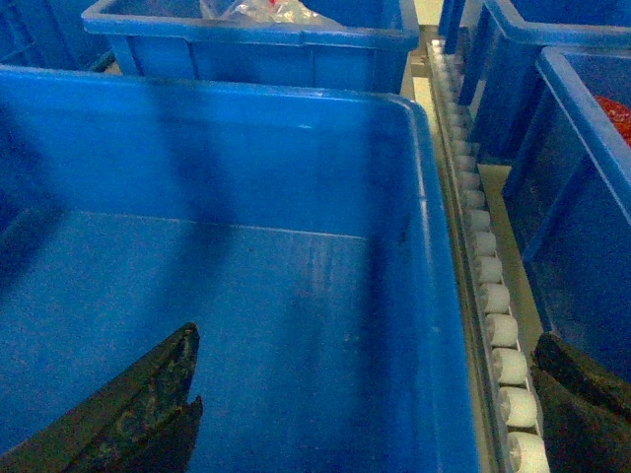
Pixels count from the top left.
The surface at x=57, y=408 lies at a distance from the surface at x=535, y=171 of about 485 millimeters.
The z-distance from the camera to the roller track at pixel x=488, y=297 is 398 millimeters.
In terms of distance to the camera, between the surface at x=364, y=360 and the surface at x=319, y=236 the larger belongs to the surface at x=319, y=236.
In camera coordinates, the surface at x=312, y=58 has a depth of 417 millimeters.
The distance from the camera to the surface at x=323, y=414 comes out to 302 millimeters.
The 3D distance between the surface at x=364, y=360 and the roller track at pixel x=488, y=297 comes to 155 millimeters.
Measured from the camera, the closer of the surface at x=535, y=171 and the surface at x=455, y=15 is the surface at x=535, y=171.
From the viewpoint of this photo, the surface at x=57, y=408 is 306 millimeters away.
